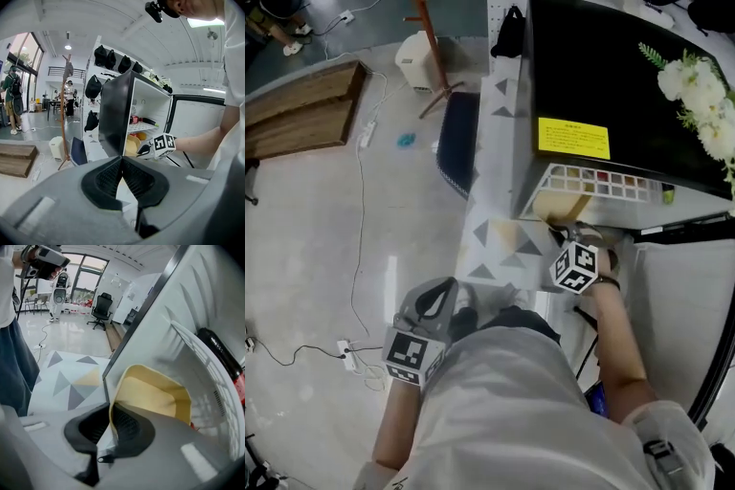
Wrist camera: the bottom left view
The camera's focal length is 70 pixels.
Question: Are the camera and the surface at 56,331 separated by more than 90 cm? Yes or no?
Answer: yes

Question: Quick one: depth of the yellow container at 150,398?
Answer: 14 cm

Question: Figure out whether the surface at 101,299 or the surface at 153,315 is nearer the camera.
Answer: the surface at 153,315

